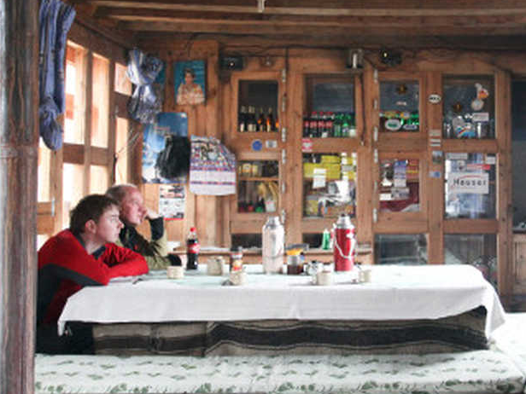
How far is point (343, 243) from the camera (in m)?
4.38
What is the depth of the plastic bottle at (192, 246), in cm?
483.2
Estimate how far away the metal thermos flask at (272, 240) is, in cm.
456.2
